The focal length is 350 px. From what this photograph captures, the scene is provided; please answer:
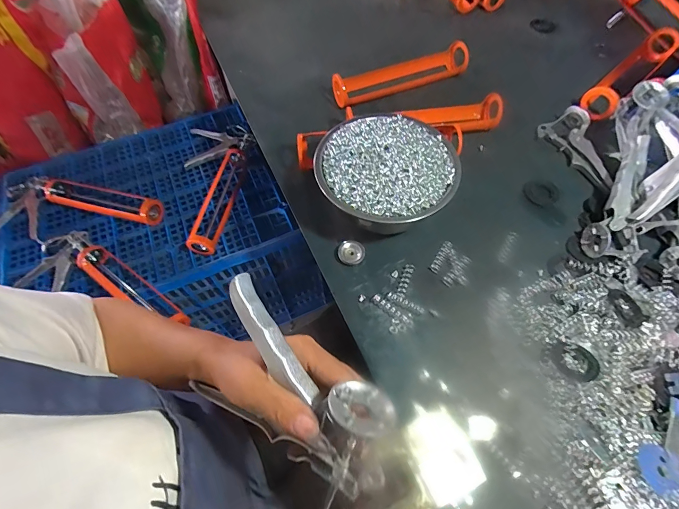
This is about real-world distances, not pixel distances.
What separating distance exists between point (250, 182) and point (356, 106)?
0.309 m

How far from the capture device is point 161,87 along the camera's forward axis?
1022mm

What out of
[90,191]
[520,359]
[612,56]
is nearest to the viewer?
[520,359]

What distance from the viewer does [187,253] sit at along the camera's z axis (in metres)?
0.715

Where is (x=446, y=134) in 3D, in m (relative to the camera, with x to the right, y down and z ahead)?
(0.168, -0.189, 0.557)

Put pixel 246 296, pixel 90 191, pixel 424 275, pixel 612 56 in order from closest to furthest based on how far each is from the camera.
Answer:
1. pixel 246 296
2. pixel 424 275
3. pixel 612 56
4. pixel 90 191

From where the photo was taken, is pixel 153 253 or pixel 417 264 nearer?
pixel 417 264

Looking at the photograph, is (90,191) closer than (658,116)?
No

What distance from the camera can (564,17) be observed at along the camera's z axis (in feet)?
2.465

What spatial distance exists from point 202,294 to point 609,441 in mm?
710

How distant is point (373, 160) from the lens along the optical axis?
1.520ft

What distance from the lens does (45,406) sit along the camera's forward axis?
0.704 feet

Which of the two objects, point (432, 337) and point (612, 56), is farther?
point (612, 56)

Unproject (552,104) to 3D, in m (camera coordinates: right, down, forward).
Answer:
(0.375, -0.264, 0.625)

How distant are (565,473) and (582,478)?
0.015 metres

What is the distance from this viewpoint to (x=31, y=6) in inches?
36.58

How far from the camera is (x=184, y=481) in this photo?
0.246 meters

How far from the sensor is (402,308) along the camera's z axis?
0.438 metres

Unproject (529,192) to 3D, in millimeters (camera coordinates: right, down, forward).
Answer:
(282, -92, 526)

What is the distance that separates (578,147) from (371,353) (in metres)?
0.459

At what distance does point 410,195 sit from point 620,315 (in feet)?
0.909

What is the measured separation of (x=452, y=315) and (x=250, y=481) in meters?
0.320

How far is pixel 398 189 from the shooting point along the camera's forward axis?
0.435 m
